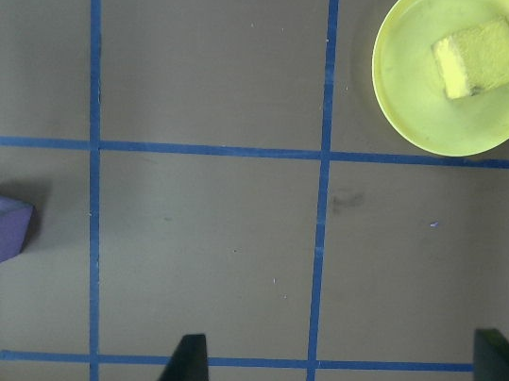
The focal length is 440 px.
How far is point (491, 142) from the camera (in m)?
0.461
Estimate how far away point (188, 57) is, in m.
0.450
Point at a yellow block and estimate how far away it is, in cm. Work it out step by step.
Position in the image: (479, 57)
Endpoints: (469, 27), (488, 89)
Apparent size = √((488 - 469)² + (89 - 27)²) = 65 px
Real size ≈ 6.0 cm
Depth = focal length × real size / apparent size = 440 × 6.0 / 65 = 40.6 cm
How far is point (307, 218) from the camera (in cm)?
47.9
